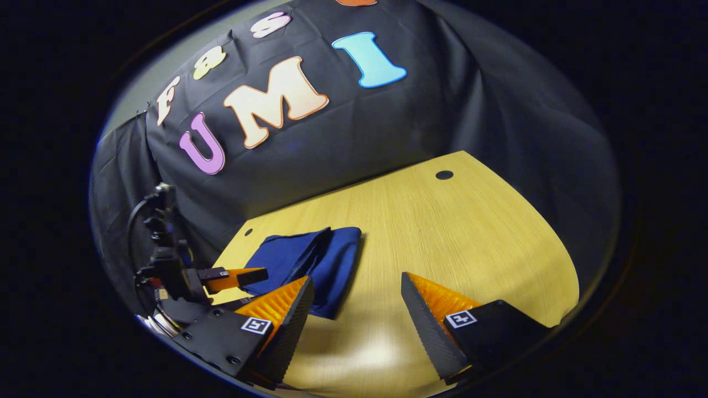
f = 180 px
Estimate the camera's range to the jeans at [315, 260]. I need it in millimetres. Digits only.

338

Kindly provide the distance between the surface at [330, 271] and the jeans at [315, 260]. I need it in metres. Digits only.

0.044

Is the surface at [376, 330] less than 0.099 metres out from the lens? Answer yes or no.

No.

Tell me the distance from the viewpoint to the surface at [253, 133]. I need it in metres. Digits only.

0.525

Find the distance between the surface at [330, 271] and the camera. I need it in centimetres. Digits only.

31.6

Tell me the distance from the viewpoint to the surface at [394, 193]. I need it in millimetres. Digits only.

524

